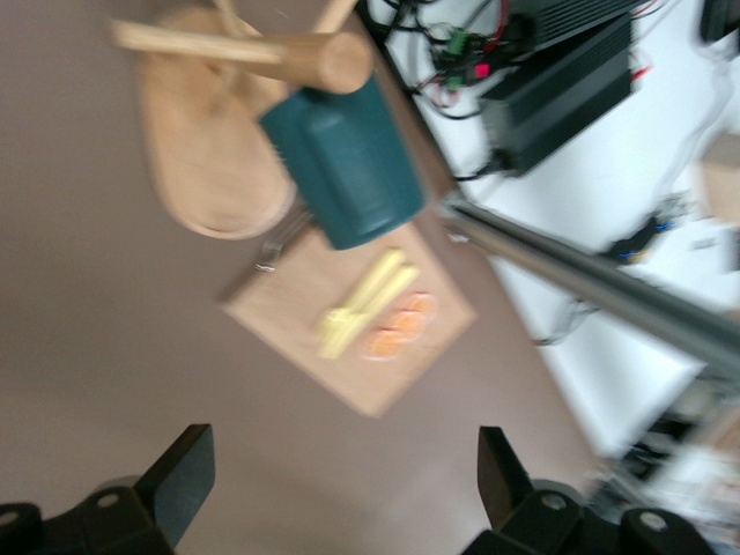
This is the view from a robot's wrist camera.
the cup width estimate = 5.9 cm
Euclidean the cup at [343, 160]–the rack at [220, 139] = 27.7 cm
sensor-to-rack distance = 44.5 cm
